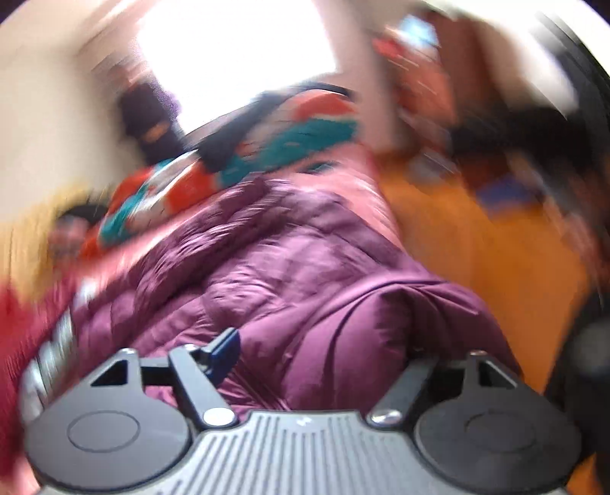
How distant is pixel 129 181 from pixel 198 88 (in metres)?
1.31

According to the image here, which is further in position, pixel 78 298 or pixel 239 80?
pixel 239 80

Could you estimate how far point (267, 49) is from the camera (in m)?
1.77

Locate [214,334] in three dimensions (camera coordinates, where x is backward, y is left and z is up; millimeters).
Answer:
(-259, 87, -64)

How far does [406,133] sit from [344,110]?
1.50m

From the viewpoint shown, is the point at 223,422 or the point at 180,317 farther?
the point at 180,317

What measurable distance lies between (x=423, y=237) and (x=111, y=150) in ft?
8.56

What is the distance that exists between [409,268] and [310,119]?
2.465 feet

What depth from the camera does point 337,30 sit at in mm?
1593

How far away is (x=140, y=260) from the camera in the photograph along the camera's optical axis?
45.0 centimetres

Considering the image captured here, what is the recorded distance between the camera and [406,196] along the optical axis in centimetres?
154.2

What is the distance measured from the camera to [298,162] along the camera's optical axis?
0.86 meters

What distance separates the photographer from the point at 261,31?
1664mm

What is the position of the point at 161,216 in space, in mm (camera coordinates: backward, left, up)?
(-989, 555, 197)

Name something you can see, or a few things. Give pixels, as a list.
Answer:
- jacket (343, 305)

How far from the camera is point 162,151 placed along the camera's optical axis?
216.5 centimetres

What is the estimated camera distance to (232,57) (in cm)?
181.2

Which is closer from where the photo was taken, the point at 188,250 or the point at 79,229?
the point at 188,250
